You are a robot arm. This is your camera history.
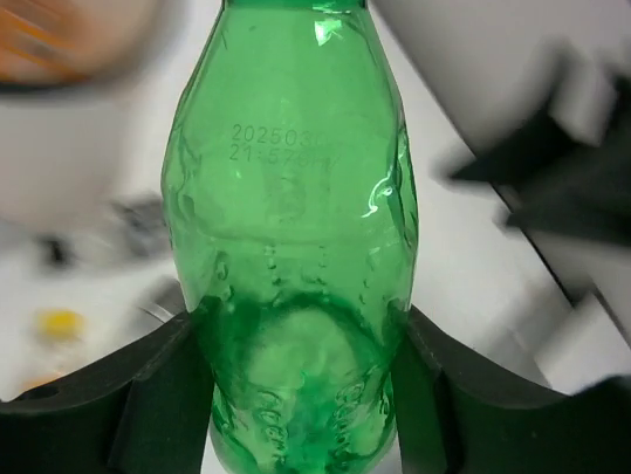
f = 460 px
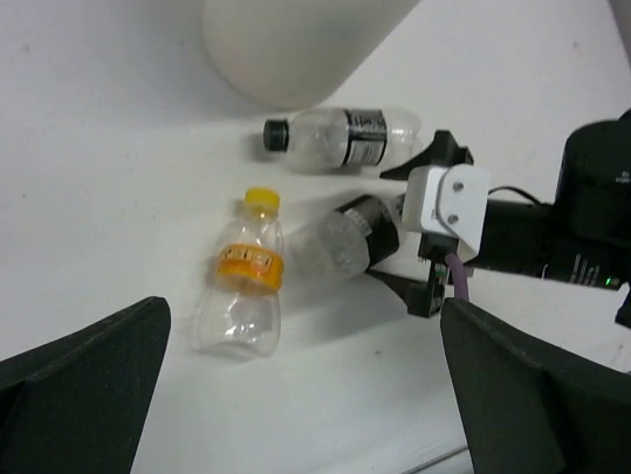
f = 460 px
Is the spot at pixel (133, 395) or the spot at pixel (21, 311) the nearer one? Of the spot at pixel (133, 395) and the spot at pixel (21, 311), nearest the camera position is the spot at pixel (133, 395).
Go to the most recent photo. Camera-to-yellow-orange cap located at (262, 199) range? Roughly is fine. Relative to the camera, the yellow-orange cap located at (262, 199) sits at a depth of 404 mm.
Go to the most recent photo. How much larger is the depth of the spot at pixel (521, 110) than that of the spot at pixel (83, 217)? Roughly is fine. The depth of the spot at pixel (521, 110) minus the depth of the spot at pixel (83, 217) comes out to 209 mm.
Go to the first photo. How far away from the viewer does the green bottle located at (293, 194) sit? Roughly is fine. From where the picture was taken, the green bottle located at (293, 194) is about 93 mm away.
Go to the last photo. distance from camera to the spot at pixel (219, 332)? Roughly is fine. Looking through the camera, the spot at pixel (219, 332) is about 381 mm away.
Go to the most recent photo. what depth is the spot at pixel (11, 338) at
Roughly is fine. The depth of the spot at pixel (11, 338) is 343 mm.
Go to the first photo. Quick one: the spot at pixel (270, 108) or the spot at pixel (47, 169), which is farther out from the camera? Between the spot at pixel (47, 169) and the spot at pixel (270, 108), the object deeper in the scene is the spot at pixel (47, 169).
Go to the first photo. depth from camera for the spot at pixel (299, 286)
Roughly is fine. The spot at pixel (299, 286) appears at a camera distance of 95 mm.
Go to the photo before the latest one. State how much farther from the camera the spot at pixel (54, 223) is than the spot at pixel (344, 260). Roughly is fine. Behind the spot at pixel (344, 260), at a greater camera distance, sits the spot at pixel (54, 223), by 331 mm.
